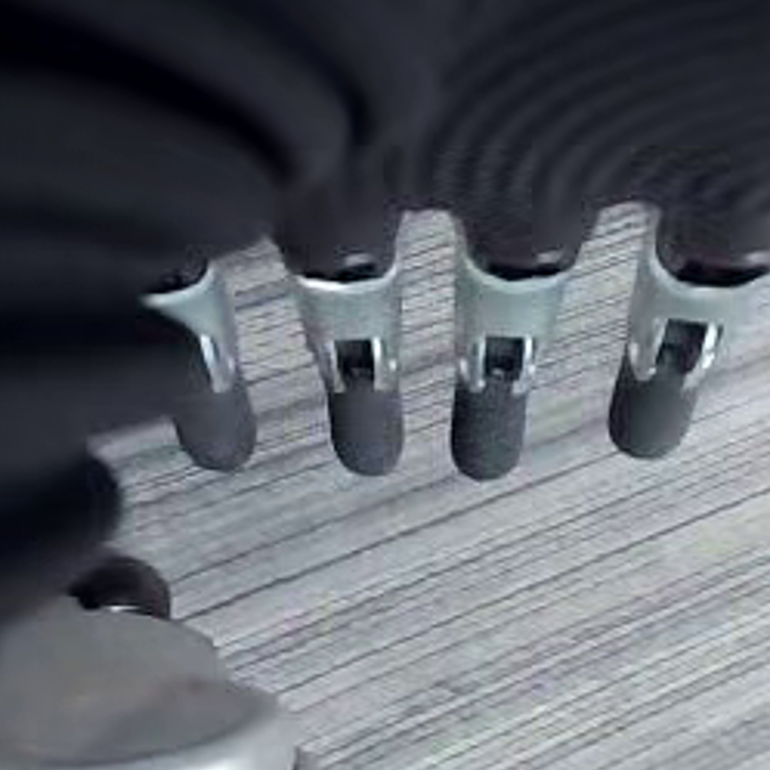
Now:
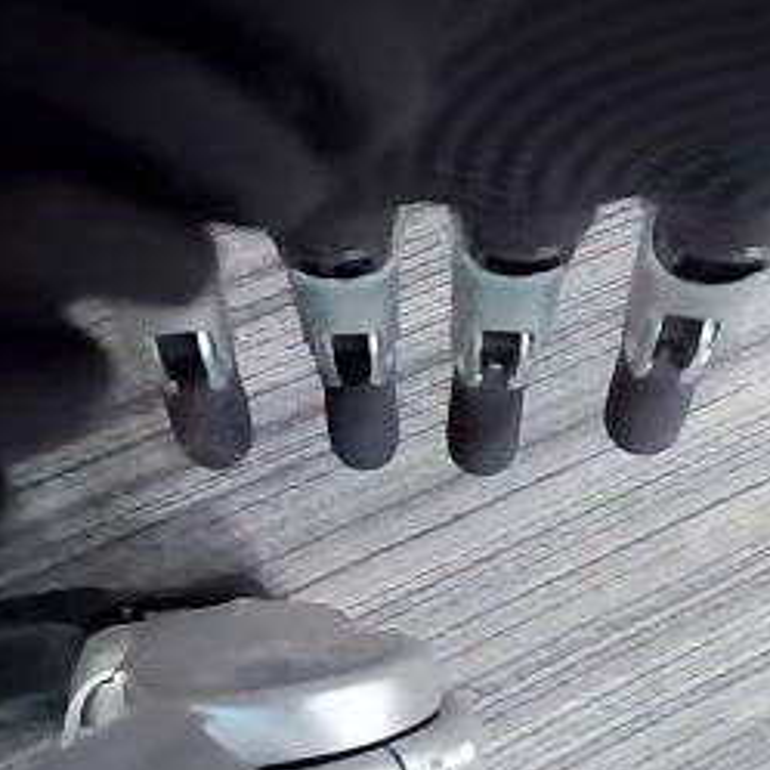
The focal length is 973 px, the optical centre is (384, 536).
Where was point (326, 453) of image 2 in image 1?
[327, 444]
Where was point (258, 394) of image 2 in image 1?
[259, 380]
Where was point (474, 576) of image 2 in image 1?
[461, 576]
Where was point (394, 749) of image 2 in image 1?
moved
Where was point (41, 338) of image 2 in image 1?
on the gripper
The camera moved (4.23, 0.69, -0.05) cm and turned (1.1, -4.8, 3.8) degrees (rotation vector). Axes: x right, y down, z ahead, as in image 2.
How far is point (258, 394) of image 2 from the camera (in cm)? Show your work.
Same point in image 1: (259, 380)
Lens distortion: small
Without the rotation = (259, 380) rotated by (-1.1, 4.8, -3.8) degrees = (332, 406)
Disparity in x = 332 − 258 = 74 px
Pixels from centre = 332 − 384 = -52 px
Depth = (focal length × move right − pixels from centre × move ahead) ÷ disparity = (973 × 4.23 − (-52) × (-0.05)) ÷ 74 = (4115.79 − 2.6) ÷ 74 = 4113.19 ÷ 74 = 55.6 cm
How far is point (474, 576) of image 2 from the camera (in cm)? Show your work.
Same point in image 1: (461, 576)
Lens distortion: small
Without the rotation = (461, 576) rotated by (-1.1, 4.8, -3.8) degrees = (547, 587)
Disparity in x = 547 − 474 = 73 px
Pixels from centre = 547 − 384 = 163 px
Depth = (focal length × move right − pixels from centre × move ahead) ÷ disparity = (973 × 4.23 − 163 × (-0.05)) ÷ 73 = (4115.79 − (-8.15)) ÷ 73 = 4123.94 ÷ 73 = 56.5 cm
